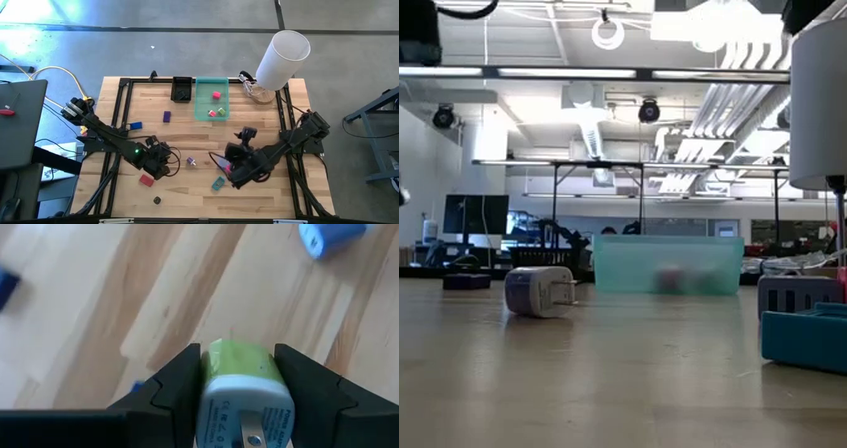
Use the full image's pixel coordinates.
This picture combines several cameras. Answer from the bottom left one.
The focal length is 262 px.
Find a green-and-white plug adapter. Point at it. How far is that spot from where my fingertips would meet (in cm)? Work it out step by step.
Where the fingertips would meet: at (234, 358), depth ≈ 11.0 cm
Green-and-white plug adapter: at (243, 388), depth ≈ 7.4 cm
Forward = object depth - fingertip depth = 7.4 - 11.0 = -3.6 cm
Right of the fingertips ≈ -0.1 cm
Down from the fingertips ≈ 0.2 cm
Distance = √(forward² + right² + down²) = √((-3.6)² + (-0.1)² + 0.2²) = 3.6 cm
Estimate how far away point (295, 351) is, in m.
0.096
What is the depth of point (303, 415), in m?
0.075
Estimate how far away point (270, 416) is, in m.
0.076
